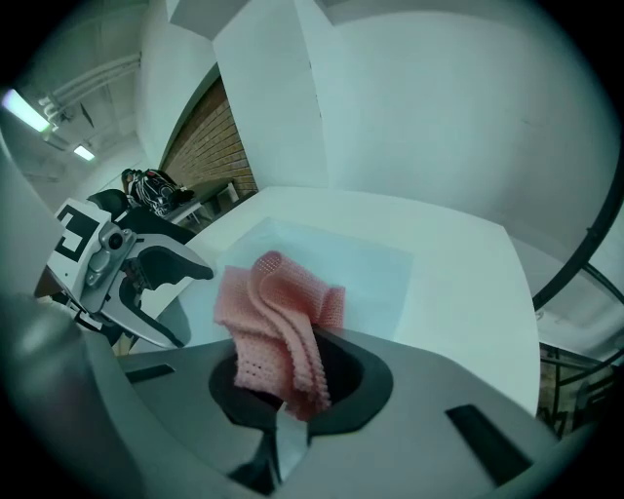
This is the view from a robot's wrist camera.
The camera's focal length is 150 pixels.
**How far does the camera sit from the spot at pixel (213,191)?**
0.947 m

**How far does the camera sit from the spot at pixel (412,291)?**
0.183 m

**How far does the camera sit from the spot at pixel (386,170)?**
0.392 m

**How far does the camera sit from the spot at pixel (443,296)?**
0.166 m

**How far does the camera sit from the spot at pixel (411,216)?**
0.307 m

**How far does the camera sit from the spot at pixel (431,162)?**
0.371 m

